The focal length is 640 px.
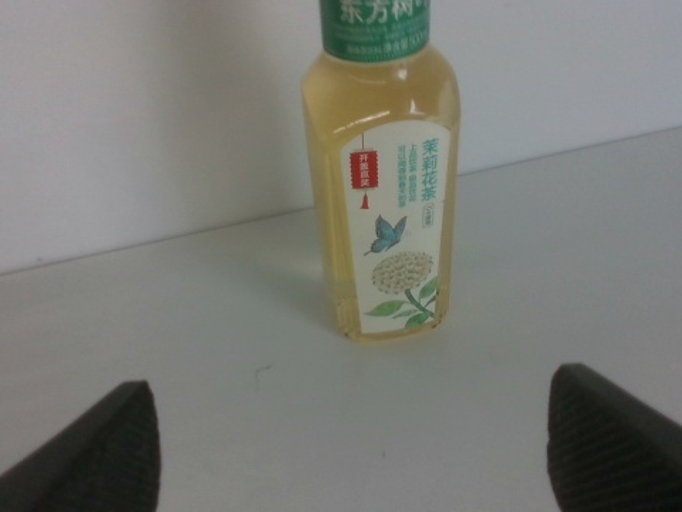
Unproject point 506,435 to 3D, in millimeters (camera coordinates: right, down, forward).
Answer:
(74, 80, 286)

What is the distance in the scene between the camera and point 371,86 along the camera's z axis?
238mm

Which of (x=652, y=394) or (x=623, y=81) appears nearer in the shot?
(x=652, y=394)

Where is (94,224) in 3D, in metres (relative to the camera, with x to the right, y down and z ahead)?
(-0.149, -0.019, 0.390)

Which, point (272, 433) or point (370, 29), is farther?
point (272, 433)

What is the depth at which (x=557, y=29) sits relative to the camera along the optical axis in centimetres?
37.0

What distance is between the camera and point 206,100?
350 mm

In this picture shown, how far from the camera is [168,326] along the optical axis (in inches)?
13.91

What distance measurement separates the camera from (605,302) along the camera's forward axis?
0.339 m

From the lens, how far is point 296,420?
0.989 feet

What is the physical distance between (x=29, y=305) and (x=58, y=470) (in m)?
0.324

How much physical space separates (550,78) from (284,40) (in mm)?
166

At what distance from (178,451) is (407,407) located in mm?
107

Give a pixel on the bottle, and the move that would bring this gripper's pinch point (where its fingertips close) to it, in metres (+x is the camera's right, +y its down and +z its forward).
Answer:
(382, 187), offset (0.013, -0.057, 0.142)

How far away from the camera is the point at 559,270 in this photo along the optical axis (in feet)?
1.179

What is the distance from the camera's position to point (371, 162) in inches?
9.95

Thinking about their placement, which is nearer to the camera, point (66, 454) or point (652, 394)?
point (66, 454)

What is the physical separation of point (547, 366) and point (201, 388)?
0.171 m
